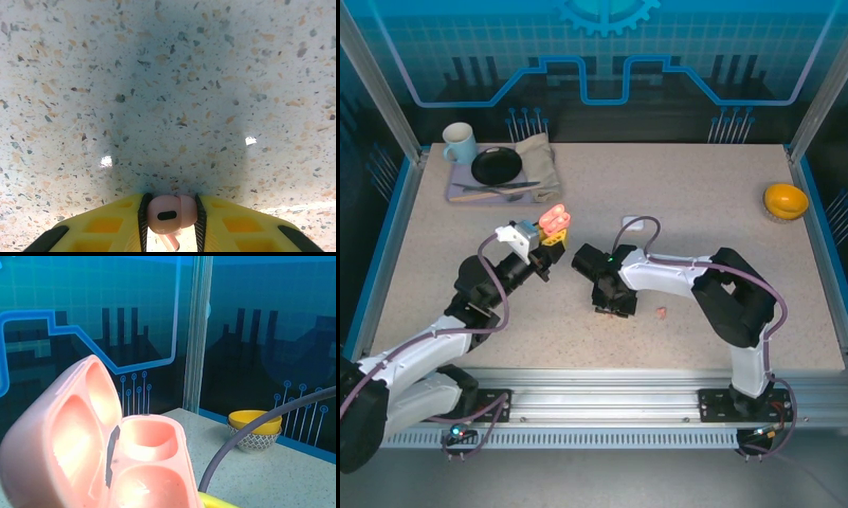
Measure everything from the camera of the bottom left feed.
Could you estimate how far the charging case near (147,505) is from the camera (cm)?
6.2 cm
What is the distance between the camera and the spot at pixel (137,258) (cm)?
71.4 cm
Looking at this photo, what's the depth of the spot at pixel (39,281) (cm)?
55.3 cm
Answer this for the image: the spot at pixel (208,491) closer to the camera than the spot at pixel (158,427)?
No
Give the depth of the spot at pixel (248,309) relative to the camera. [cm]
81.3 cm
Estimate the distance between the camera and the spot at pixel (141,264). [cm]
72.8 cm
